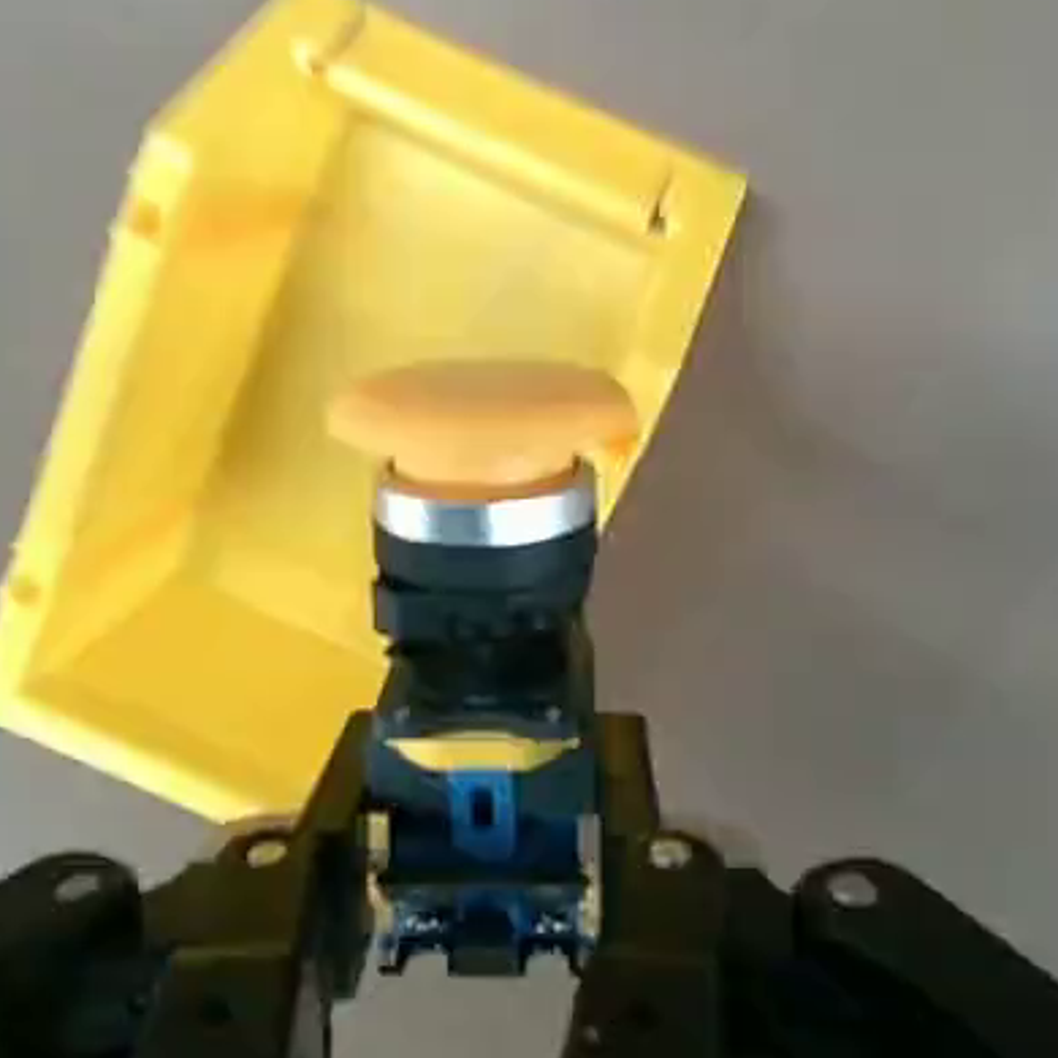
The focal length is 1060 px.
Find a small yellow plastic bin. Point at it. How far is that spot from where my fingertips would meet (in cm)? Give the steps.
Where the fingertips would meet: pixel (499, 769), depth: about 15.6 cm
Small yellow plastic bin: pixel (354, 202), depth: about 26.0 cm
Forward = object depth - fingertip depth = 26.0 - 15.6 = 10.4 cm
Right of the fingertips: about -4.2 cm
Down from the fingertips: about -10.6 cm
Total distance = sqrt(forward^2 + right^2 + down^2) = sqrt(10.4^2 + (-4.2)^2 + (-10.6)^2) = 15.4 cm
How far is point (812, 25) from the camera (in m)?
0.24
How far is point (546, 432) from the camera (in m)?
0.13
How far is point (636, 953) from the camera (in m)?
0.09
